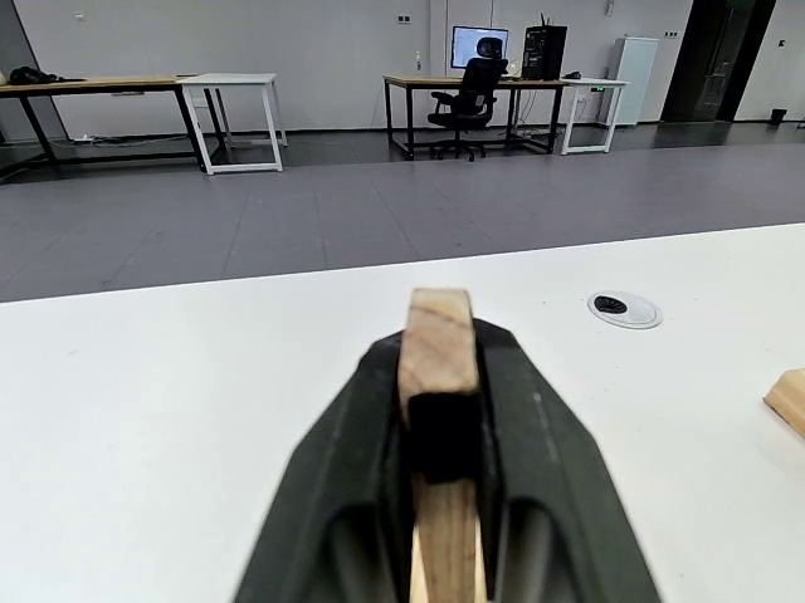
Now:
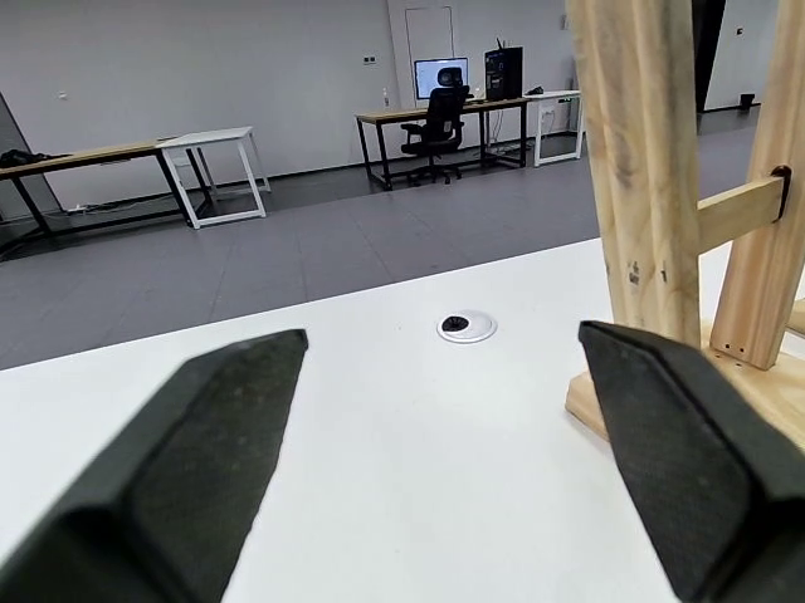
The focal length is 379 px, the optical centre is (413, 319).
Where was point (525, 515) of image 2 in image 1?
[768, 520]
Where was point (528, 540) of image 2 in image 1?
[782, 548]
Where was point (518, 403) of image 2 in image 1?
[704, 392]
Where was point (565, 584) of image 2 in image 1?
out of view
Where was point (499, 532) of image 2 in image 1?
[747, 537]
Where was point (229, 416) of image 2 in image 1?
on the gripper
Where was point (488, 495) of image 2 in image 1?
[716, 494]
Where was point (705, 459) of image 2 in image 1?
on the gripper
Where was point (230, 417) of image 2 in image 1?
on the gripper
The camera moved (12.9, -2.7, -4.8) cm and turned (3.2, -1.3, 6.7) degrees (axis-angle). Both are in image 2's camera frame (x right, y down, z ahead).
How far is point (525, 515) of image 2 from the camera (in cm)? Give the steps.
Match in image 1: (768, 520)
Lens distortion: small
Corrected for the turn = (768, 520) rotated by (-3.2, 1.3, -6.7) degrees = (819, 507)
Parallax in x = 819 − 525 = 294 px
Pixels from centre = 819 − 413 = 406 px
Depth = (focal length × move right − pixels from centre × move ahead) / parallax = (379 × 12.9 − 406 × (-4.8)) / 294 = (4889.1 − (-1948.8)) / 294 = 6837.9 / 294 = 23.3 cm
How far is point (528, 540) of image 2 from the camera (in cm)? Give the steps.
Match in image 1: (782, 548)
Lens distortion: too large to triangulate
Estimated depth ≈ 21.7 cm
